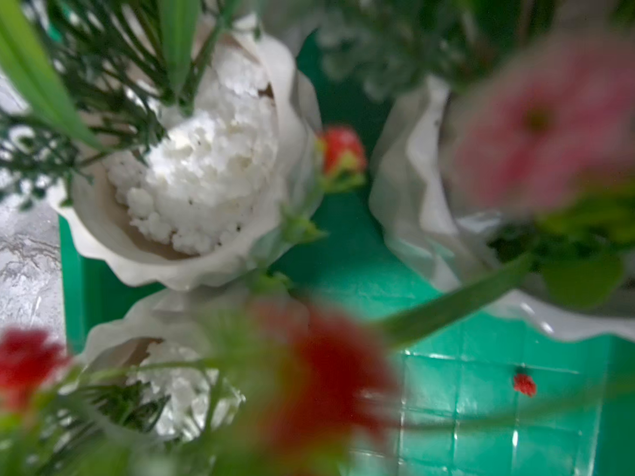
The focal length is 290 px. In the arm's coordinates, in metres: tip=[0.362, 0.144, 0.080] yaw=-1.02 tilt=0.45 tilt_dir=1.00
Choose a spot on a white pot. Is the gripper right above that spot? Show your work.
White pot: pixel (448, 253)
Going straight down, the gripper lands at: (303, 342)
Error right in the picture ≈ 0.047 m
Error up in the picture ≈ 0.052 m
Picture right, in the arm's axes = (cos(yaw), sin(yaw)) = (cos(-1.02), sin(-1.02)) = (0.523, -0.852)
Picture up, in the arm's axes = (-sin(yaw), cos(yaw)) = (0.852, 0.523)
Move = error right × picture right + error up × picture up = 0.047 × (0.523, -0.852) + 0.052 × (0.852, 0.523) = (0.069, -0.013) m
Target = tip + move = (0.362, 0.144) + (0.069, -0.013) = (0.431, 0.131) m
Length of the move = √(0.069² + (-0.013)²) = 0.070 m
Lined up (within 0.02 m)? 0.070 ≥ 0.02, so no
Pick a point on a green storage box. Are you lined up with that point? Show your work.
Green storage box: pixel (609, 458)
Going straight down, the gripper lands at: (303, 342)
Error right in the picture ≈ 0.142 m
Error up in the picture ≈ -0.039 m
Picture right, in the arm's axes = (cos(yaw), sin(yaw)) = (cos(-1.02), sin(-1.02)) = (0.523, -0.852)
Picture up, in the arm's axes = (-sin(yaw), cos(yaw)) = (0.852, 0.523)
Move = error right × picture right + error up × picture up = 0.142 × (0.523, -0.852) + (-0.039) × (0.852, 0.523) = (0.041, -0.141) m
Target = tip + move = (0.362, 0.144) + (0.041, -0.141) = (0.403, 0.003) m
Length of the move = √(0.041² + (-0.141)²) = 0.147 m
Lined up (within 0.02 m)? 0.147 ≥ 0.02, so no
